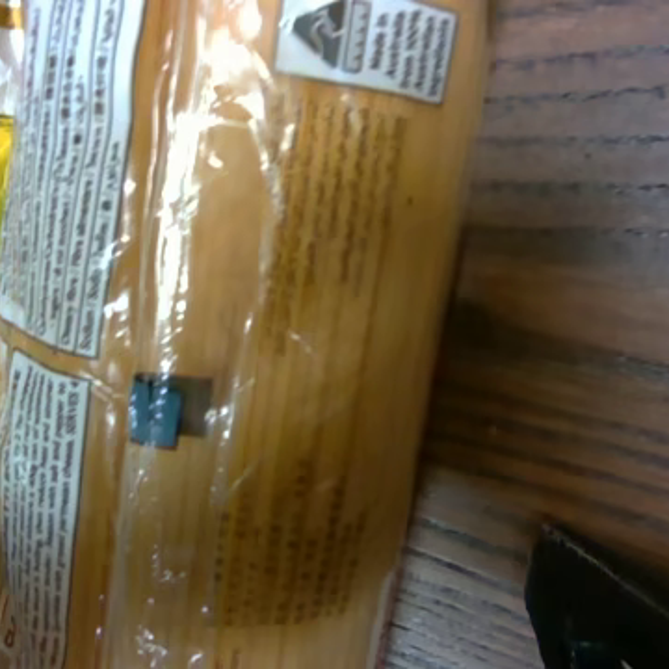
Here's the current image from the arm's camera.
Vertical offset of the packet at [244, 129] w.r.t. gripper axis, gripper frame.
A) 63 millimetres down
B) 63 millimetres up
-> B
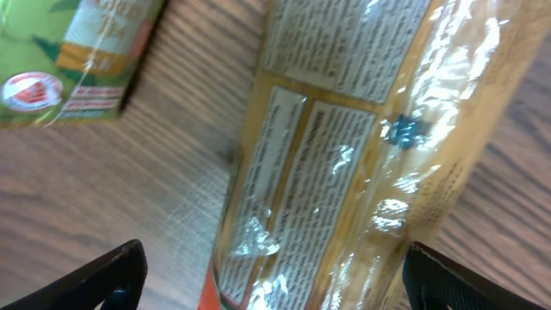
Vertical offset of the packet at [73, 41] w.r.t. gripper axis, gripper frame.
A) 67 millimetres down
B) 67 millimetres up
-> B
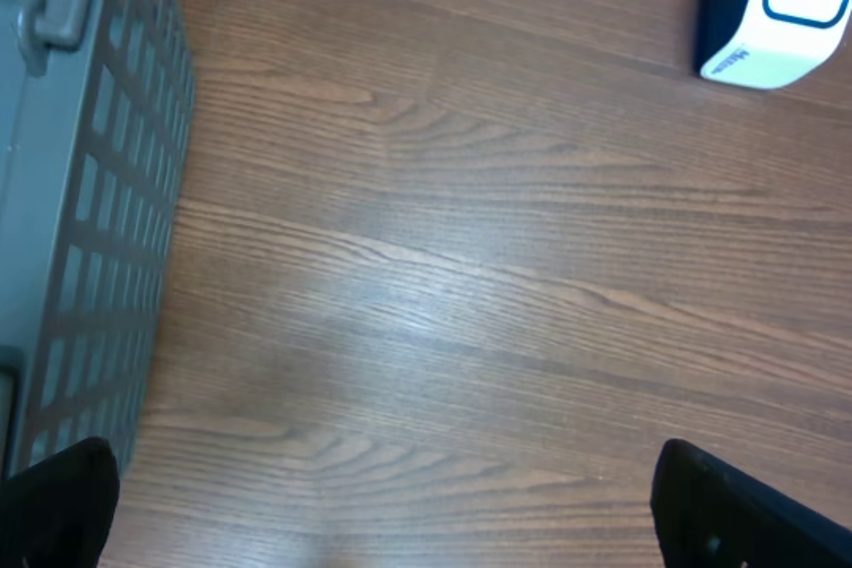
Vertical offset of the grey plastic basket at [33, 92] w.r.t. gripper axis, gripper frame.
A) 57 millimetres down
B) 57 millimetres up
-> B
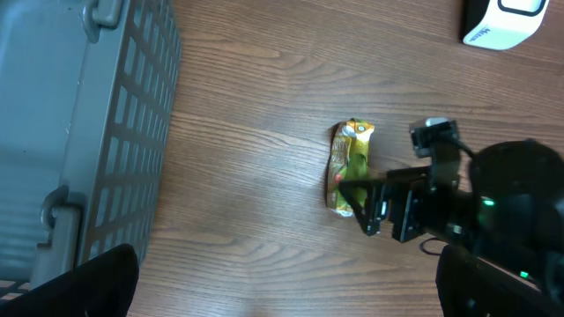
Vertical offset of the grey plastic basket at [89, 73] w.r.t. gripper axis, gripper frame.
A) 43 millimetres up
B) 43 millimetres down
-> A
